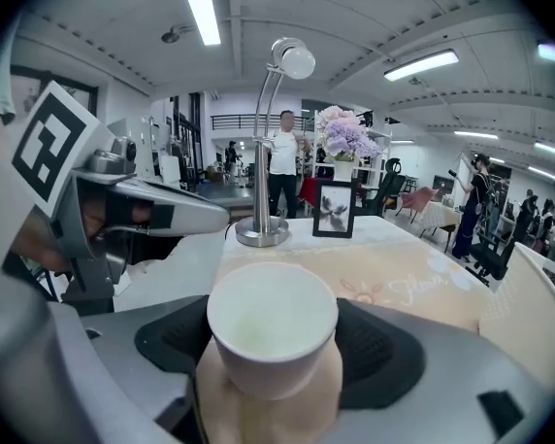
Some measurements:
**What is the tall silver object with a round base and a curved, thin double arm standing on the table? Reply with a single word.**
Lamp

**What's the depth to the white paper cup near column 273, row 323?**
I'd estimate 2.5 inches.

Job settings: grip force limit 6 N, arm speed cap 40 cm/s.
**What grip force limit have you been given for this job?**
6 N

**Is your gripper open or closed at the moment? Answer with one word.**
Closed

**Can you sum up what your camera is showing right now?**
A gripper holds a white cup over a table with a lamp, a framed picture and a vase of flowers, in a large room where several people are standing.

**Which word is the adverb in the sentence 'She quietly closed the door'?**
Quietly

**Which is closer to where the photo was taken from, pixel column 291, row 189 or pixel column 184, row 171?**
Pixel column 291, row 189 is in front.

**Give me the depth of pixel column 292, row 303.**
It's 2.9 inches away.

